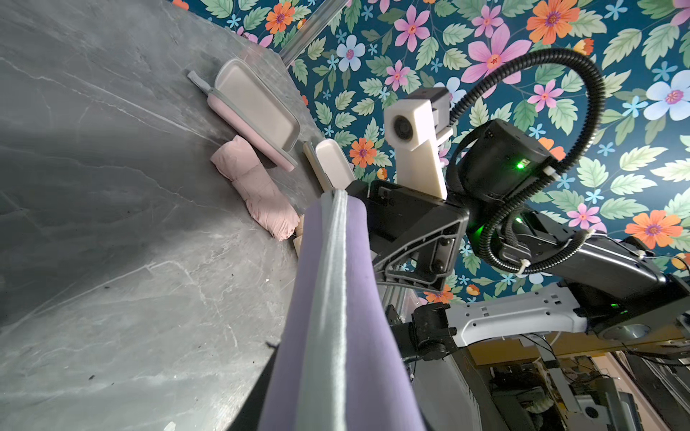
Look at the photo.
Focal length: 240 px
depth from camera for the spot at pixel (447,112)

Roughly 18.4cm from the viewpoint.

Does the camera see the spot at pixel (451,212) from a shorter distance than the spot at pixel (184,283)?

Yes

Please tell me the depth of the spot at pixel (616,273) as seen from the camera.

27.7cm or so.

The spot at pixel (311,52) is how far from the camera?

I'd say 76.0cm.

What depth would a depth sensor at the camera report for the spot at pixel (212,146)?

About 37.7cm from the camera.

